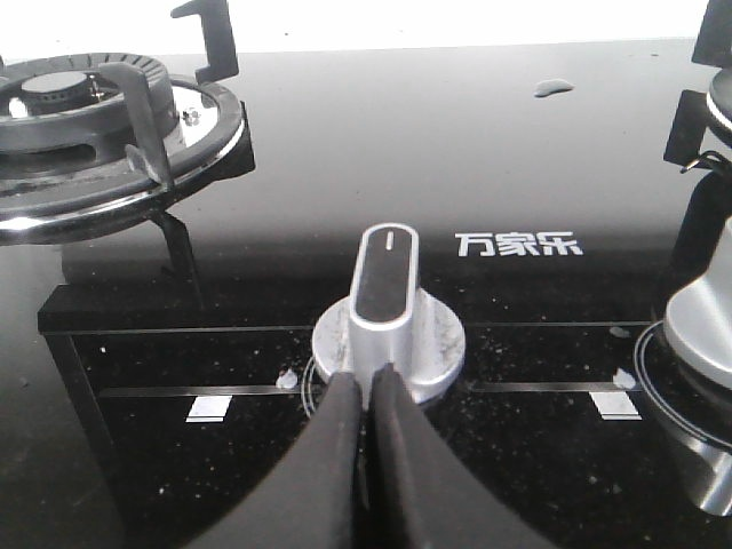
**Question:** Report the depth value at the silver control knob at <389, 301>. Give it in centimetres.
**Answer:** ~13.2 centimetres

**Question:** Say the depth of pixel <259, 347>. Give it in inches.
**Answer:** ~7.0 inches

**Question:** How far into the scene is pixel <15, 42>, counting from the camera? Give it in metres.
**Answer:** ~0.509 metres

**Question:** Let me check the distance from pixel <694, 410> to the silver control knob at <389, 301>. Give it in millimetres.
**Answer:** ~87 millimetres

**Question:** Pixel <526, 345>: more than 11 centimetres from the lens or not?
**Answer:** yep

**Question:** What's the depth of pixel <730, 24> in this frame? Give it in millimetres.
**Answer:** ~325 millimetres

